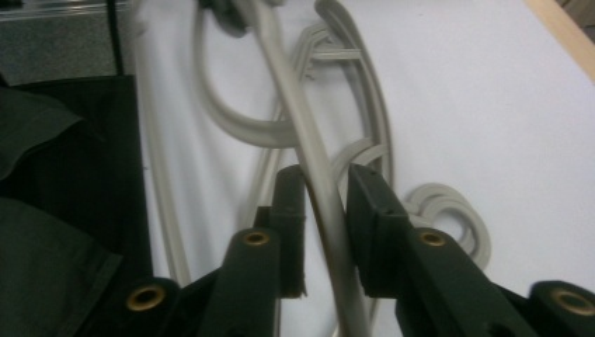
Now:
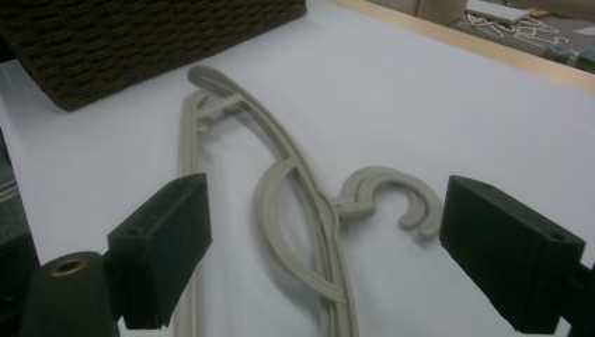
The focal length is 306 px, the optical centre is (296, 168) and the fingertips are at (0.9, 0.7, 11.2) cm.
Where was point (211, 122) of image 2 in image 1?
[318, 64]
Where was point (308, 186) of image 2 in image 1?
[384, 180]
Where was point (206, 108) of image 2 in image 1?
[323, 52]
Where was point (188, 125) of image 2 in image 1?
[300, 62]
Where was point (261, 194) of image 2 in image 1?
[341, 171]
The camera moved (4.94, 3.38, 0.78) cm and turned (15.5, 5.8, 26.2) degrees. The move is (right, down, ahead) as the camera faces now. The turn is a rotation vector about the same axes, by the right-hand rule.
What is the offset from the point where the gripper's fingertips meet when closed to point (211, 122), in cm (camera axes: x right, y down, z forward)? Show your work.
Match in image 1: (318, 64)
Lens distortion: small
With the camera's turn undone = (318, 64) rotated by (-15.5, -5.8, -26.2) degrees = (260, 155)
Parallax in x = 260 − 211 = 49 px
Pixels from centre = 260 − 296 = -36 px
Depth = (focal length × move right − pixels from centre × move ahead) ÷ parallax = (306 × 4.94 − (-36) × 0.78) ÷ 49 = (1511.64 − (-28.08)) ÷ 49 = 1539.72 ÷ 49 = 31.4 cm
Right of the camera = (x − centre x) × depth ÷ focal length = (211 − 296) × 31.4 ÷ 306 = -8.7 cm
Down from the camera = (y − centre y) × depth ÷ focal length = (122 − 168) × 31.4 ÷ 306 = -4.7 cm
From the fingertips = (right, down, depth) − fingertips = (-8.7, -4.7, 31.4) − (0.9, 0.7, 11.2) = (-9.6, -5.4, 20.2) cm
Between the fingers? no
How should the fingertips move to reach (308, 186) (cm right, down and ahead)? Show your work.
Match in image 1: (384, 180)
Lens distortion: small
With the camera's turn undone = (384, 180) rotated by (-15.5, -5.8, -26.2) degrees = (369, 227)
Parallax in x = 369 − 308 = 61 px
Pixels from centre = 369 − 296 = 73 px
Depth = (focal length × move right − pixels from centre × move ahead) ÷ parallax = (306 × 4.94 − 73 × 0.78) ÷ 61 = (1511.64 − 56.94) ÷ 61 = 1454.7 ÷ 61 = 23.8 cm
Right of the camera = (x − centre x) × depth ÷ focal length = (308 − 296) × 23.8 ÷ 306 = 0.9 cm
Down from the camera = (y − centre y) × depth ÷ focal length = (186 − 168) × 23.8 ÷ 306 = 1.4 cm
From the fingertips = (right, down, depth) − fingertips = (0.9, 1.4, 23.8) − (0.9, 0.7, 11.2) = (0.0, 0.7, 12.6) cm
Between the fingers? no
